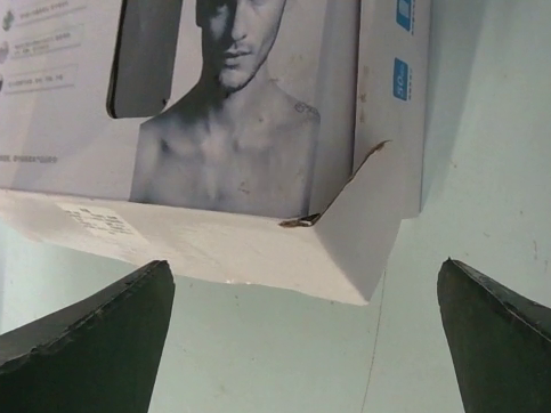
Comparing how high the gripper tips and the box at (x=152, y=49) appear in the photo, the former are lower.
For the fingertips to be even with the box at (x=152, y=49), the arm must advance 114 mm.
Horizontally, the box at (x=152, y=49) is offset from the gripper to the left.
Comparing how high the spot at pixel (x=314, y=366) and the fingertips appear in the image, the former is lower.
